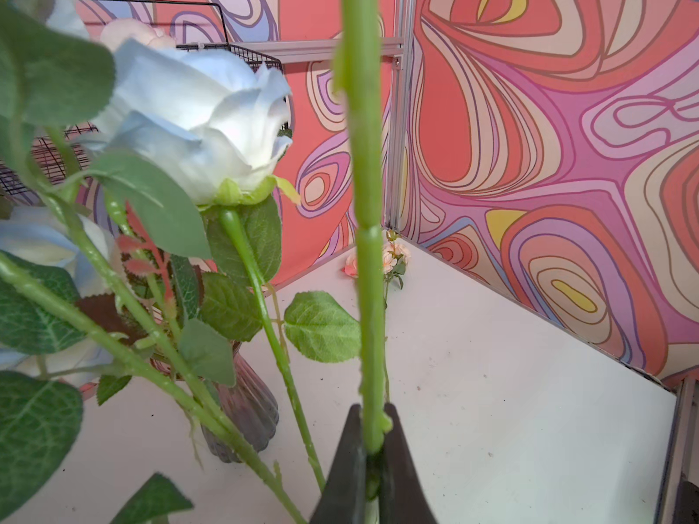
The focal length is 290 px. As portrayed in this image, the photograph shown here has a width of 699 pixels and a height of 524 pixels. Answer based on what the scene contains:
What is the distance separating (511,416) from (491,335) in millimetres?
156

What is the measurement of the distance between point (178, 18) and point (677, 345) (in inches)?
38.13

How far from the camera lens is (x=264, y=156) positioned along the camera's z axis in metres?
0.12

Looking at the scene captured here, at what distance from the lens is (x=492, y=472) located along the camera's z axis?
41.2 centimetres

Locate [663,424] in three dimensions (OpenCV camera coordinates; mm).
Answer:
(508, 246, 442)

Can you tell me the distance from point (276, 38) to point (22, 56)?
1.844 ft

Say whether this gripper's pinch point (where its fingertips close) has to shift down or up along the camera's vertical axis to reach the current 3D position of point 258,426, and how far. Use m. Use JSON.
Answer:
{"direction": "down", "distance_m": 0.165}

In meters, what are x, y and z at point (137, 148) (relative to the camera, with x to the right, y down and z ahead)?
(-0.068, -0.034, 0.099)

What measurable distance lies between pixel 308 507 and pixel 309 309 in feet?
1.22

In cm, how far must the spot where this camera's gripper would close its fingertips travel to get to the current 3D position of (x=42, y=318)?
11.7

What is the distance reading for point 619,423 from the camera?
0.45 metres

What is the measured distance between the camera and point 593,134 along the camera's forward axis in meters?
0.47

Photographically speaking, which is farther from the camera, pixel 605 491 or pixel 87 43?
pixel 605 491

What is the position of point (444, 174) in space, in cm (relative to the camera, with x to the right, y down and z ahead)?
(24.5, -20.9, 73.2)

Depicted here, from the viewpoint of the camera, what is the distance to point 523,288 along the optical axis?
27.03 inches

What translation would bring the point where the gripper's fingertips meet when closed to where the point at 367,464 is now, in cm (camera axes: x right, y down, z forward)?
(-0.1, -0.2, -2.0)

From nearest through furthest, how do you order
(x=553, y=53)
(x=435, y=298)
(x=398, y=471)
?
(x=398, y=471) < (x=553, y=53) < (x=435, y=298)

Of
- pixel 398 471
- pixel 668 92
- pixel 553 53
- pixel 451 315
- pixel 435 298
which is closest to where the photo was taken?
pixel 398 471

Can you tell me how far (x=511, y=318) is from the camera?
0.62m

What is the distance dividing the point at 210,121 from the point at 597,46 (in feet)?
1.96

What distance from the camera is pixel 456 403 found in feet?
1.60

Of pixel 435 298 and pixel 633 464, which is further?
pixel 435 298

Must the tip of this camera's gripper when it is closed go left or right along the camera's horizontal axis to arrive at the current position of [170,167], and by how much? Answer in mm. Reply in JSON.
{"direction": "left", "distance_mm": 66}

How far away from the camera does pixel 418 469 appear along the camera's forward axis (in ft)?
1.38

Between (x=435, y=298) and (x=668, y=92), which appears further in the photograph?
(x=435, y=298)

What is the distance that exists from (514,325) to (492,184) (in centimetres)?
29.3

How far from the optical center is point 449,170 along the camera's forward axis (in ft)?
2.35
